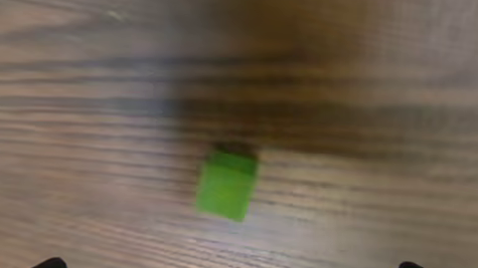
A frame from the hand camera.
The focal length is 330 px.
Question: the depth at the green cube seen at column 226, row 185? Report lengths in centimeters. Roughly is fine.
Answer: 16

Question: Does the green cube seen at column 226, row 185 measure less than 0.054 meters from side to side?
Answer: yep

